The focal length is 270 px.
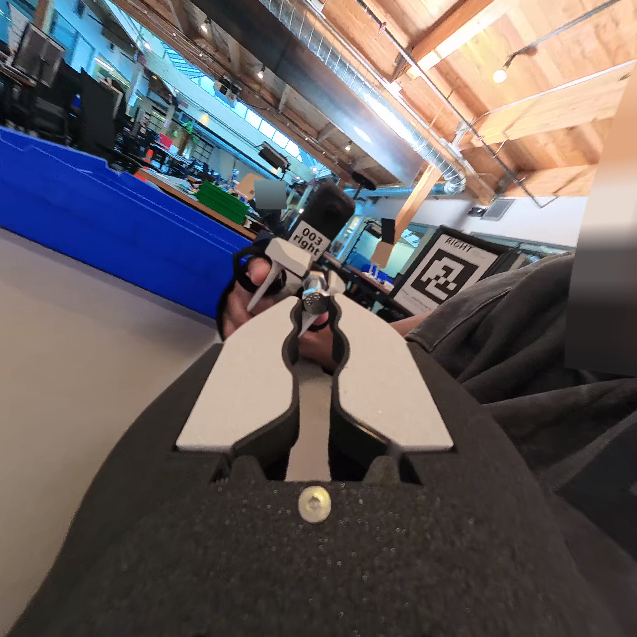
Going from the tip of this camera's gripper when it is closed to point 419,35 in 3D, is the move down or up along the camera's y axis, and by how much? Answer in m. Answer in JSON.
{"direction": "up", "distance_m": 3.233}

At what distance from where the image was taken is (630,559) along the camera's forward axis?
0.565 ft

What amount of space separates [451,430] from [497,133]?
14.488 ft

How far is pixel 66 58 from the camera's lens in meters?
4.953

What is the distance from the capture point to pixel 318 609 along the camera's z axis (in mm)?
38

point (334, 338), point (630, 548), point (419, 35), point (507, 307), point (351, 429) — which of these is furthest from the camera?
point (419, 35)

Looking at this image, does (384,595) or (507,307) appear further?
(507,307)

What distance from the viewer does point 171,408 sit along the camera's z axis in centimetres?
7.1

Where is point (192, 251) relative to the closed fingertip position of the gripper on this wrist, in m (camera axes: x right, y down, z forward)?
(-0.162, -0.077, 0.204)

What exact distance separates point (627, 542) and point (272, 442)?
0.882 ft

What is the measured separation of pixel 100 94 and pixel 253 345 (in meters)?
2.566

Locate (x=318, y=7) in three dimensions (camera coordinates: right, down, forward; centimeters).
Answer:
(0.6, -344.6, 296.1)

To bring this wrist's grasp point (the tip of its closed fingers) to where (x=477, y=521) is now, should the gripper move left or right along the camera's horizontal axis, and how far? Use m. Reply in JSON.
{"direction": "right", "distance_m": 0.029}

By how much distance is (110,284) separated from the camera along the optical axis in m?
0.331

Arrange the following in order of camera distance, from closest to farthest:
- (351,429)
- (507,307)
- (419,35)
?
(351,429), (507,307), (419,35)

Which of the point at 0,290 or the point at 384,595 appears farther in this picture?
the point at 0,290

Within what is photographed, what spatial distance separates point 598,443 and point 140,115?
15.531 ft

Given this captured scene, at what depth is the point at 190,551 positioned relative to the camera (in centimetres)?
4.3

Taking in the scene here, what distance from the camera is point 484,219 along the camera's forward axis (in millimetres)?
4472

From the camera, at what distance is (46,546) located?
0.119m

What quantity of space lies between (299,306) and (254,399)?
2.18 inches

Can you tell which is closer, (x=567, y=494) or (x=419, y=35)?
(x=567, y=494)

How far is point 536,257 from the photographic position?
12.872ft

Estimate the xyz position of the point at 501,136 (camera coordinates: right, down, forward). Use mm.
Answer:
(2183, -2163, 3183)

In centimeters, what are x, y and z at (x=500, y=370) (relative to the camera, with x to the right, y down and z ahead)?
(22.1, 6.3, 32.4)

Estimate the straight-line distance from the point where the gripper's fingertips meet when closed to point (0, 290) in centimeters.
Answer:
28.6

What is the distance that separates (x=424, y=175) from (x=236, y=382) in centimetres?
495.2
